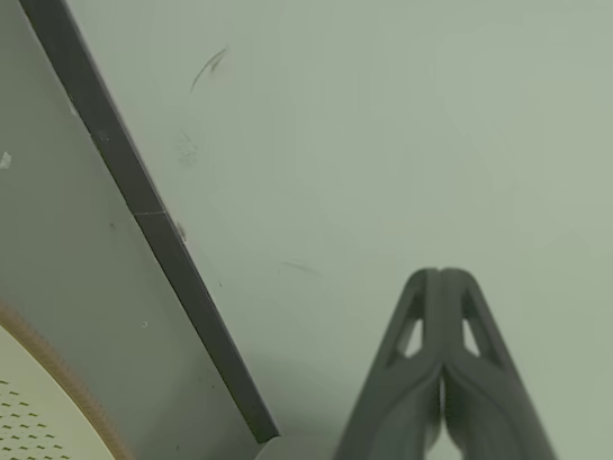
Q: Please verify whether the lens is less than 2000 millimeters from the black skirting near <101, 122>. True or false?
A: true
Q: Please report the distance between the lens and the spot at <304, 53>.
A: It's roughly 53.7 centimeters from the lens.
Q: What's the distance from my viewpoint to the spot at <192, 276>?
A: That's 75.2 centimeters.
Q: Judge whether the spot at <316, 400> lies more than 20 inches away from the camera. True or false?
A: true
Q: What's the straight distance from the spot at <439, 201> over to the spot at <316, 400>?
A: Around 39.1 centimeters, point to point.
